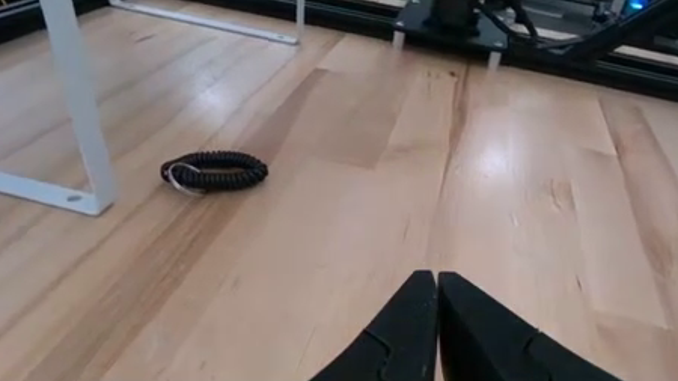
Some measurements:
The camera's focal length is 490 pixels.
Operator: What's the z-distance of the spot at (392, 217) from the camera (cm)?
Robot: about 29.3cm
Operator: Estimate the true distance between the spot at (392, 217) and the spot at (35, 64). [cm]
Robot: about 32.7cm
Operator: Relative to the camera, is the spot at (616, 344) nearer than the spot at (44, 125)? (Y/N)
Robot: Y
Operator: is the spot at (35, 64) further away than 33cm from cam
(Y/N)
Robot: Y
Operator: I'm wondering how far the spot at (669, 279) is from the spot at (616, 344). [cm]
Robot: about 7.4cm
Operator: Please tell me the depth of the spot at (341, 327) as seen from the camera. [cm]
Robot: about 22.4cm
